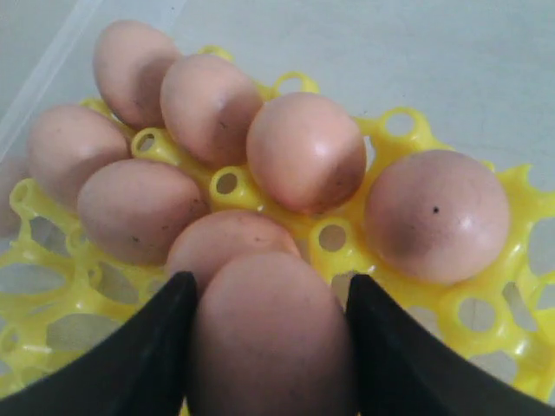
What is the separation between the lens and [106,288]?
211 mm

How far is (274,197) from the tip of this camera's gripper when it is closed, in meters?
0.05

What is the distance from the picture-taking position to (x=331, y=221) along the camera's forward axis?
154 millimetres

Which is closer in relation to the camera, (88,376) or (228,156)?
(88,376)

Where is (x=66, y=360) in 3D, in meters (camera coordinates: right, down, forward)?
(-0.088, 0.071, 0.180)

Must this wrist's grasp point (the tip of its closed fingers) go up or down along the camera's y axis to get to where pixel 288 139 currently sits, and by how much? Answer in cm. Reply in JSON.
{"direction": "up", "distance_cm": 4.9}

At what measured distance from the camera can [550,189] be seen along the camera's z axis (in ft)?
0.59

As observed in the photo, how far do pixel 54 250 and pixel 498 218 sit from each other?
0.714 ft

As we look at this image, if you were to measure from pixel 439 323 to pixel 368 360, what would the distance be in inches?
1.99

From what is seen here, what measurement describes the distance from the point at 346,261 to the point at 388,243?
21mm

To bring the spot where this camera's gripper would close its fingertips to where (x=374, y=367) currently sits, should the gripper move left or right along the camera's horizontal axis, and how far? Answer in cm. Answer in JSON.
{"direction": "right", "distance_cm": 2.2}

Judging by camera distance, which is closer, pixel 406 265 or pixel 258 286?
pixel 258 286

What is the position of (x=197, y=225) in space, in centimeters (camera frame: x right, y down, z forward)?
(-2.7, 1.2, 14.6)

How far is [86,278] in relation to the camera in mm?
199

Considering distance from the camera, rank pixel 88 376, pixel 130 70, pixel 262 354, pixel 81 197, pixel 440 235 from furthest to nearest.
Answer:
pixel 130 70, pixel 81 197, pixel 440 235, pixel 262 354, pixel 88 376

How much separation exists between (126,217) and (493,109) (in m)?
0.17

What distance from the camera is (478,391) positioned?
6.7cm

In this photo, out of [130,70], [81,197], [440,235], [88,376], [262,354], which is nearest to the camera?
[88,376]

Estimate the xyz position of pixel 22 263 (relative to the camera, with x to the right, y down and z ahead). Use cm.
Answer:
(-14.1, 4.1, 24.0)

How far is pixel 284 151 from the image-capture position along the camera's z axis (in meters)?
0.14

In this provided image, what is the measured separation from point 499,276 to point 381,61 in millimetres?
133

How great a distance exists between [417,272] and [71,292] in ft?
0.51

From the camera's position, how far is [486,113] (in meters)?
0.20

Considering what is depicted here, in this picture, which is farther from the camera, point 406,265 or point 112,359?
point 406,265

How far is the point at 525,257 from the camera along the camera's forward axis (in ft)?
0.47

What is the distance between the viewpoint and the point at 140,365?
0.241 ft

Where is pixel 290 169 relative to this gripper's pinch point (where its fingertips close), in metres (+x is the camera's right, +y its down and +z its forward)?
(0.006, -0.039, 0.024)
